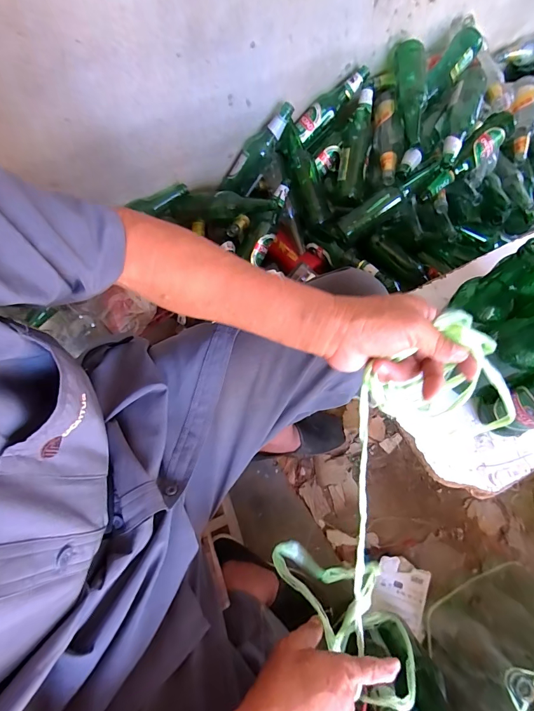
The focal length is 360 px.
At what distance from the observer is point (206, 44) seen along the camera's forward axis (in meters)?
0.604

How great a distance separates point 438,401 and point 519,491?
427 mm

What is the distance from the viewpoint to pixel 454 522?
74.6 centimetres

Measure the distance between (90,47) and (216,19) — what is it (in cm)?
21.5

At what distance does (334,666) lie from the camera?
1.124ft

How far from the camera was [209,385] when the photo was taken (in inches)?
16.88

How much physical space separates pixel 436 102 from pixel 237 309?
0.841 m

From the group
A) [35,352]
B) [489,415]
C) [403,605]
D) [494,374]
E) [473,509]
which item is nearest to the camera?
[35,352]

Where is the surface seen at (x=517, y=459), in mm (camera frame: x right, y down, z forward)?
(368, 151, 527)

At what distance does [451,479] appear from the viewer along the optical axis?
1.729 ft

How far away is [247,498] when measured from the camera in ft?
2.470

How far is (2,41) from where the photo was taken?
1.532 feet

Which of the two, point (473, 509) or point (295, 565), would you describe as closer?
point (295, 565)

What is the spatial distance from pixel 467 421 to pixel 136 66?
782mm

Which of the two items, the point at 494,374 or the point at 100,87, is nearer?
the point at 494,374

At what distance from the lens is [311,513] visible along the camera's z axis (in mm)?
759

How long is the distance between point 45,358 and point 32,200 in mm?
111

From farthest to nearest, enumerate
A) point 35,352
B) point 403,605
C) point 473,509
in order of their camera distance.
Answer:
point 473,509
point 403,605
point 35,352

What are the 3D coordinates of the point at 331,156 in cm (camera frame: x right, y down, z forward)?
(16.0, -49.5, 86.1)

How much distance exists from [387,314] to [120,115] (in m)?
0.635

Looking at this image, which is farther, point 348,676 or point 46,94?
point 46,94

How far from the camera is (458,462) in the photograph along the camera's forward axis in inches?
21.06

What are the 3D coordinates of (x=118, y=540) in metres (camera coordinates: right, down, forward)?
(-0.137, 0.170, 0.343)
